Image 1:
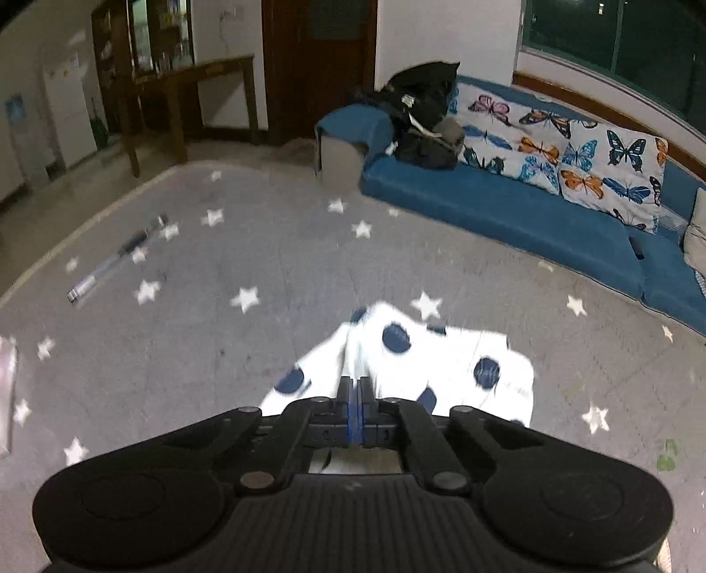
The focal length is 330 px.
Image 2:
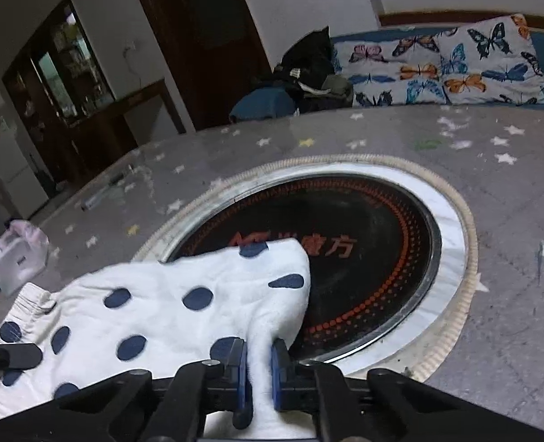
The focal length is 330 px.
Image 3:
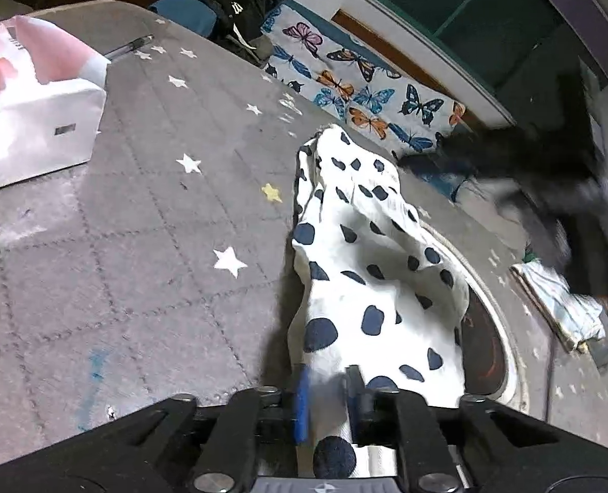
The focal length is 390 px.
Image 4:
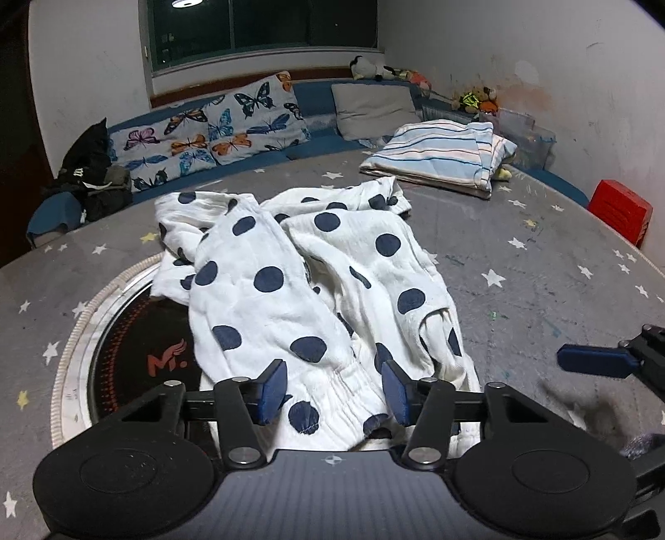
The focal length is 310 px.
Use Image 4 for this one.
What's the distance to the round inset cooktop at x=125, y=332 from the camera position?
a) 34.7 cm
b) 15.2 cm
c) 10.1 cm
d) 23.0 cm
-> d
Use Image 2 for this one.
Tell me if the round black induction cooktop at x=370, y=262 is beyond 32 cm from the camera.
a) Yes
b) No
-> b
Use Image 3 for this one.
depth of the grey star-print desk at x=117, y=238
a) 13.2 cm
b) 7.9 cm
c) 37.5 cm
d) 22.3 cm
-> d
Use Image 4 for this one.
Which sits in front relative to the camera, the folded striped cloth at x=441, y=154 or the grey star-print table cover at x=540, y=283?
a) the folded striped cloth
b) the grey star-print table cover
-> b
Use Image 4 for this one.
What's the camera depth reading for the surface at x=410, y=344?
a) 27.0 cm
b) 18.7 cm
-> b
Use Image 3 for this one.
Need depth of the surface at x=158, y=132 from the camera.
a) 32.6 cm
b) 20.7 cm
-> a
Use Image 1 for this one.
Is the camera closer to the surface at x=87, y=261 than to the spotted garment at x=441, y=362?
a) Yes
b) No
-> b
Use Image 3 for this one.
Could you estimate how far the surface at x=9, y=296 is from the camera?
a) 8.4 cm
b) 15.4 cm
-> b
